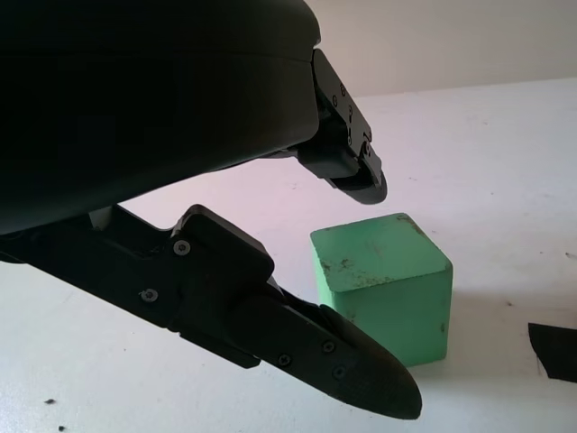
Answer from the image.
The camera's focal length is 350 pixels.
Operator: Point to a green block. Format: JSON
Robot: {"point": [382, 283]}
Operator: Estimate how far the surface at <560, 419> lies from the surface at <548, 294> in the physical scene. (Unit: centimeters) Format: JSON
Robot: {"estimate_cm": 6.5}
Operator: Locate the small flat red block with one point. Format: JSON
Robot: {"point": null}
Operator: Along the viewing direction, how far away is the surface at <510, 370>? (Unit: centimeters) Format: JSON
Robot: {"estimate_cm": 14.9}
